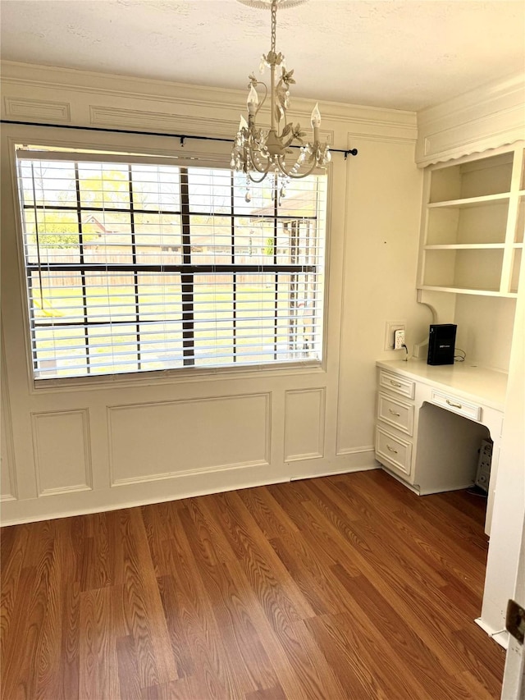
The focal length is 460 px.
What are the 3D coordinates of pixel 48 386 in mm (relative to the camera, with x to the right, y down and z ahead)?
(-1302, 225, 2830)

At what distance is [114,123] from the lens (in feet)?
8.93

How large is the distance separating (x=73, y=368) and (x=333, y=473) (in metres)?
2.03

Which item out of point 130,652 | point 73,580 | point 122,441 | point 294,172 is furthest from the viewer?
point 122,441

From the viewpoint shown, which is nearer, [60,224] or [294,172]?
[294,172]

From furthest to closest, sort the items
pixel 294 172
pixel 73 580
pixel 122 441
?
1. pixel 122 441
2. pixel 73 580
3. pixel 294 172

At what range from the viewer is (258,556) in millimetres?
2578

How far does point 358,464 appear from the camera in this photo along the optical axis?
3648 millimetres

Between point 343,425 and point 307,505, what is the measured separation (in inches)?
27.9

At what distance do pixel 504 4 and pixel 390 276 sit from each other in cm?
180

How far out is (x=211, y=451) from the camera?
325 centimetres

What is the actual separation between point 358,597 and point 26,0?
2.98m

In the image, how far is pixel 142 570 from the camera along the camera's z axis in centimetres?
245

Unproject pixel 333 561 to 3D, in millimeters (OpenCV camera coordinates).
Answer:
(387, 1153, 2531)

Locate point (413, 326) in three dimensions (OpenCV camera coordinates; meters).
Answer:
(1.17, -0.18, 3.60)

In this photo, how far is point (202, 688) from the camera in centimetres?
178

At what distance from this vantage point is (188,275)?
9.93 feet

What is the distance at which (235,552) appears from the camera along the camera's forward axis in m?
2.61

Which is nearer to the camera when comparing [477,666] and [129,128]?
[477,666]

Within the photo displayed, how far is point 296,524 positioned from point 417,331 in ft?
5.71

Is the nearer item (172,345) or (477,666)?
(477,666)

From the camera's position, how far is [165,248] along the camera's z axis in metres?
2.95

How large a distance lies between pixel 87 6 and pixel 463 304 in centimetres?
299
